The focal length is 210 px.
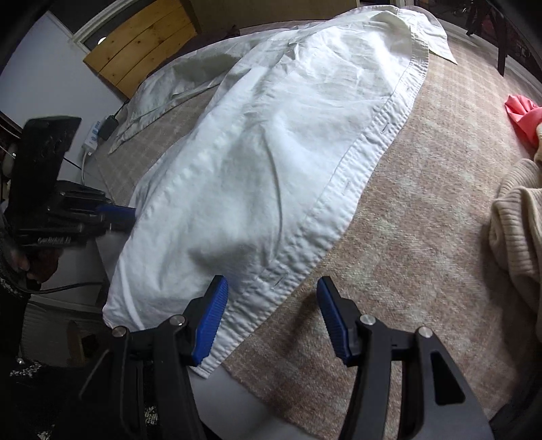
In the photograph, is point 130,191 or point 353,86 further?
point 130,191

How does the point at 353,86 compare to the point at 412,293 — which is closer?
the point at 412,293

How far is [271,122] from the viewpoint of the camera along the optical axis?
0.142m

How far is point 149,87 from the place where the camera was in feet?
0.997

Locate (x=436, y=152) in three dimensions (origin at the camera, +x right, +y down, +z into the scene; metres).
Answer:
(0.128, -0.057, 0.116)

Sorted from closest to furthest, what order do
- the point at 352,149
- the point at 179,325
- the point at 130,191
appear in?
the point at 179,325
the point at 352,149
the point at 130,191

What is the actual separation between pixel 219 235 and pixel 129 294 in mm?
94

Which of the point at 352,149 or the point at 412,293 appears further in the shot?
the point at 352,149

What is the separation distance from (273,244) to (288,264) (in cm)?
1.6

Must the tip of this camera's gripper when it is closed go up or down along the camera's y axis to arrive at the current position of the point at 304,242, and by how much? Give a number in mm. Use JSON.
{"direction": "up", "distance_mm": 27}

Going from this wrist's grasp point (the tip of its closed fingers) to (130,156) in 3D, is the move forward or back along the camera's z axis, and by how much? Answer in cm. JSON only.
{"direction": "forward", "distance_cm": 15.6}

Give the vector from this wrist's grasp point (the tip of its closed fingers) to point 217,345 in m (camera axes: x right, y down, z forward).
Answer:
(-0.041, 0.051, 0.001)

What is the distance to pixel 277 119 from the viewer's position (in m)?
0.143

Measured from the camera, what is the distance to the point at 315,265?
0.127 meters

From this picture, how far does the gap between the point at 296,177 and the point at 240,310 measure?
9.5cm

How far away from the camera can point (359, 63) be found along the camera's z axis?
14.9cm

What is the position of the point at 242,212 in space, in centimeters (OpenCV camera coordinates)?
(-1.8, -0.9, 13.3)

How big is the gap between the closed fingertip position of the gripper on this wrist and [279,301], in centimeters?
1.3

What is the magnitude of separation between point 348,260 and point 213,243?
0.087m

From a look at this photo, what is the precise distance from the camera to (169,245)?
14.1 cm

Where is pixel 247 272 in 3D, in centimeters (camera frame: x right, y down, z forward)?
(-1.5, 3.0, 13.0)

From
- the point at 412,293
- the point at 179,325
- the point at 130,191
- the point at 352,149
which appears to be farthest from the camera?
the point at 130,191

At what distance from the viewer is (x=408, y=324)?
0.313 ft

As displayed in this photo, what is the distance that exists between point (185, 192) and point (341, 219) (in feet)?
0.371

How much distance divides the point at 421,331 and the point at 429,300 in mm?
51

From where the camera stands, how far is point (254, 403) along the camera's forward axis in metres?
0.112

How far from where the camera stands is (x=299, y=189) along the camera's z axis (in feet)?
0.419
